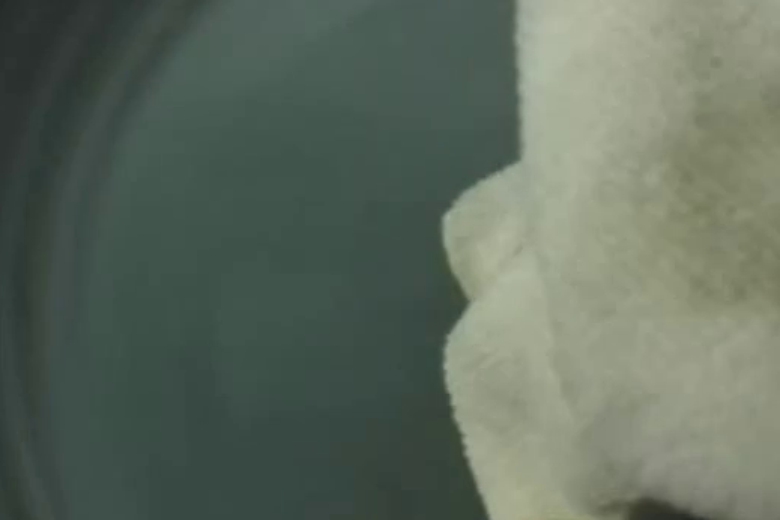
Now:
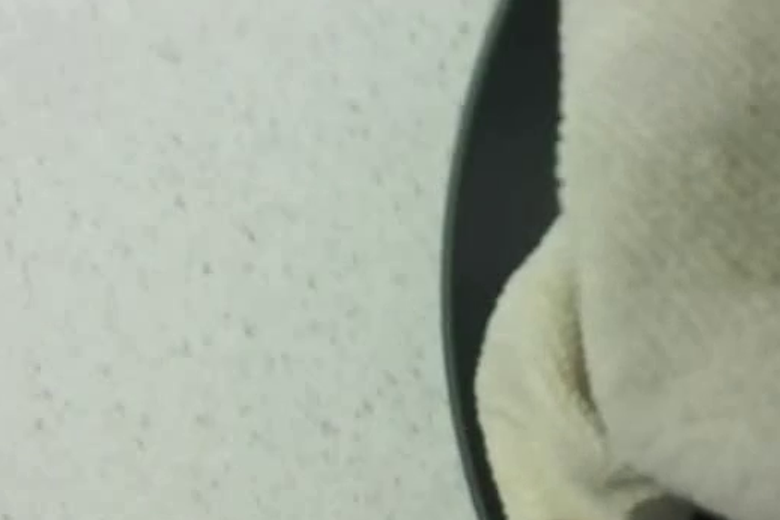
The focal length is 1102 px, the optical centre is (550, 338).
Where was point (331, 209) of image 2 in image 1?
out of view
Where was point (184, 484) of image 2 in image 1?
out of view
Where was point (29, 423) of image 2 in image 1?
out of view
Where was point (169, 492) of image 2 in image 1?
out of view
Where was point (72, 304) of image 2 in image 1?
out of view
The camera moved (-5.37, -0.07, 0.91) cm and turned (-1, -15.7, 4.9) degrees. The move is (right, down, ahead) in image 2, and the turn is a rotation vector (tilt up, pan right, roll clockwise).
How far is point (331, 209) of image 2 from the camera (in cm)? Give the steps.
Match in image 1: out of view, so can't triangulate
Depth by eye ≈ 25.6 cm
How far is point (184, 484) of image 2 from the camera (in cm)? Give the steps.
Match in image 1: out of view, so can't triangulate
Depth by eye ≈ 29.6 cm
